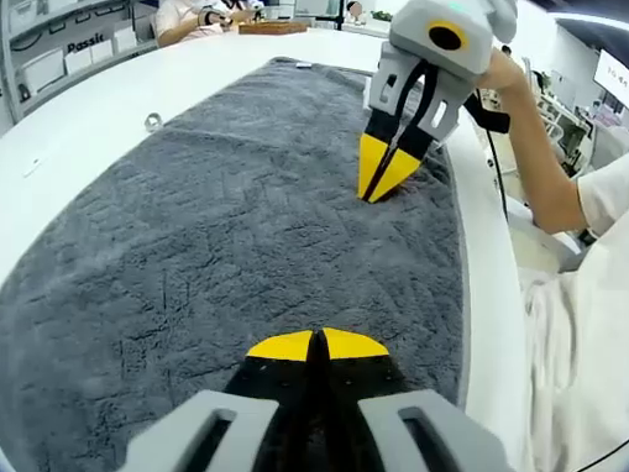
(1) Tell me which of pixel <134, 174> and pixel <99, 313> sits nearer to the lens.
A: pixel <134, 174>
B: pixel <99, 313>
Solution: B
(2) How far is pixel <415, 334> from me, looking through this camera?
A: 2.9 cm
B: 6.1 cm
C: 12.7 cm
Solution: C
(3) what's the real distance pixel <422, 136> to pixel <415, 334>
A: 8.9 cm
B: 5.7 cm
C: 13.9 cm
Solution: C
